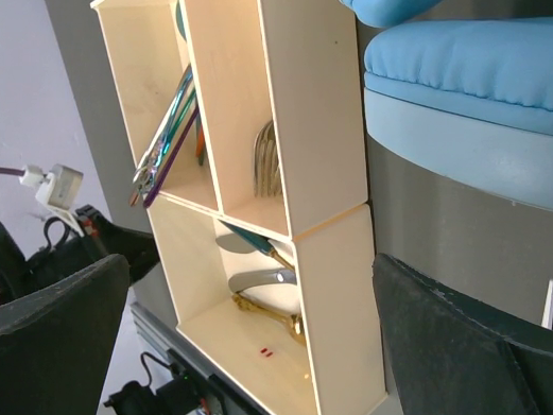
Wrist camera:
Q: Distance of the spot at pixel (207, 276) from camera < 20 centimeters?
A: No.
Q: Please tell me the depth of the spot at pixel (429, 6) as seen from the camera. (in centimeters) A rough figure will do. Reply in plain English.
A: Roughly 16 centimeters.
Q: Okay, how far behind the spot at pixel (464, 224) does the spot at pixel (147, 404) sit, in centimeters? A rough figure will do. Reply in plain English.
A: Around 42 centimeters deeper.
